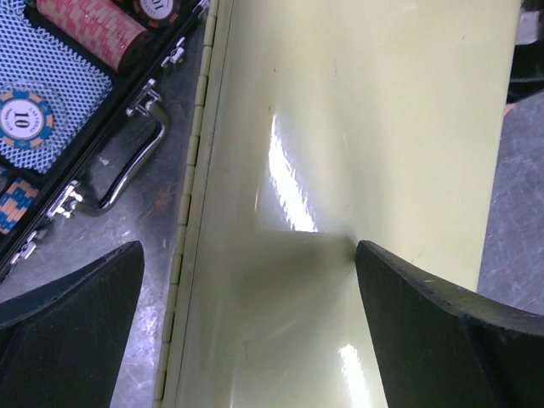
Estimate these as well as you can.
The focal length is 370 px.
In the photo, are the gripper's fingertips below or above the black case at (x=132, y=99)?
below

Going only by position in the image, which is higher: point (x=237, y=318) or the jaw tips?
the jaw tips

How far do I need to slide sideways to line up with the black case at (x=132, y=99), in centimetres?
left by 8.6

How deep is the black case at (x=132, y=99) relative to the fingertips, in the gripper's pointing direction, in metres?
0.149

